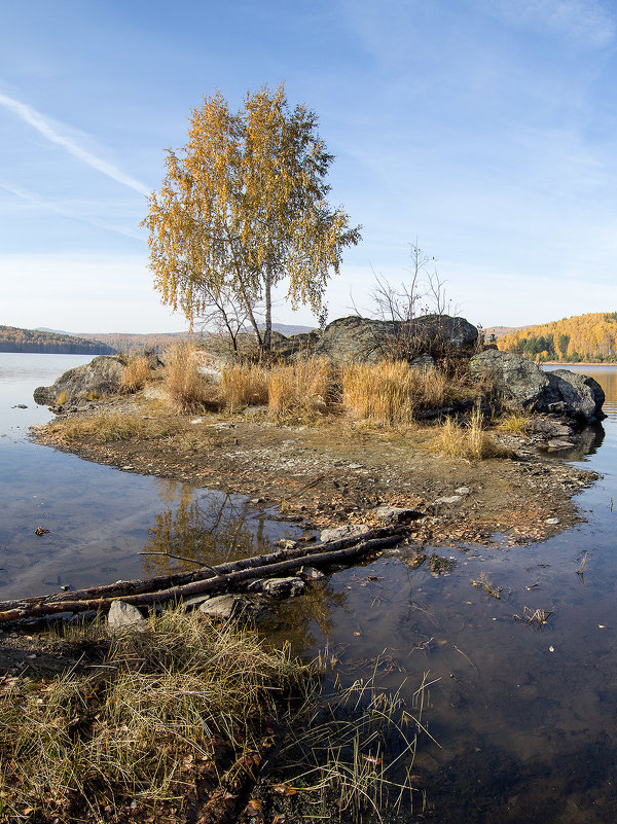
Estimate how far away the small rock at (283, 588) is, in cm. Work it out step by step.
Edge pixels: (262, 589), (305, 586)
True size: about 35.2 cm
Apparent size = sqrt((305 - 262)^2 + (589 - 586)^2) = 43 px
Focal length: about 560 px
Depth = focal length * true size / apparent size = 560 * 35.2 / 43 = 458.4 cm
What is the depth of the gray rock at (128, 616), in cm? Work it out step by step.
Edge pixels: (107, 619), (144, 619)
True size: about 24.9 cm
Apparent size = 144 - 107 = 37 px
Depth = focal length * true size / apparent size = 560 * 24.9 / 37 = 376.9 cm
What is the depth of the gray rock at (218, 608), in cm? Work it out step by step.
Edge pixels: (200, 612), (242, 602)
True size: about 31.9 cm
Apparent size = sqrt((242 - 200)^2 + (612 - 602)^2) = 43 px
Depth = focal length * true size / apparent size = 560 * 31.9 / 43 = 415.4 cm
